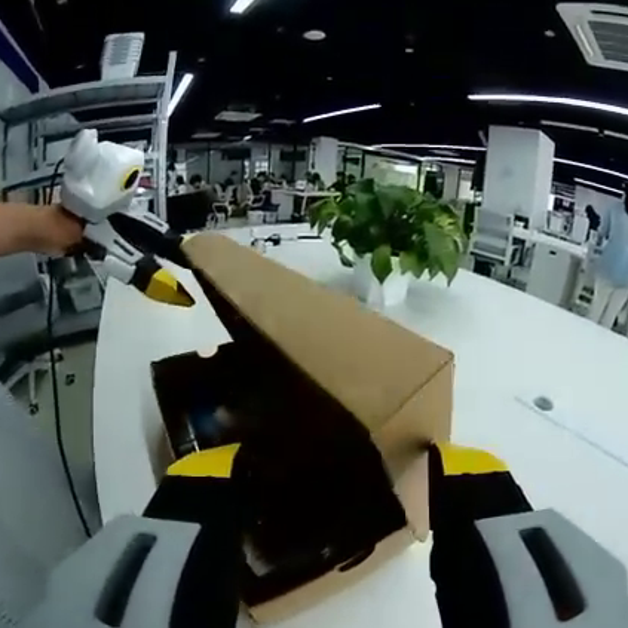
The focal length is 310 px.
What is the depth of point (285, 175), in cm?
616.8
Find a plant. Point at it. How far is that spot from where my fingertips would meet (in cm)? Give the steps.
Where the fingertips would meet: pixel (361, 438), depth ≈ 12.8 cm
Plant: pixel (385, 220), depth ≈ 62.1 cm
Ahead = object depth - fingertip depth = 62.1 - 12.8 = 49.3 cm
Right of the fingertips ≈ 9.1 cm
Down from the fingertips ≈ -24.1 cm
Straight-line distance = √(ahead² + right² + down²) = √(49.3² + 9.1² + (-24.1)²) = 55.6 cm
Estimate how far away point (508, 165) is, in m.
4.452
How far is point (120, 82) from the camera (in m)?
1.267
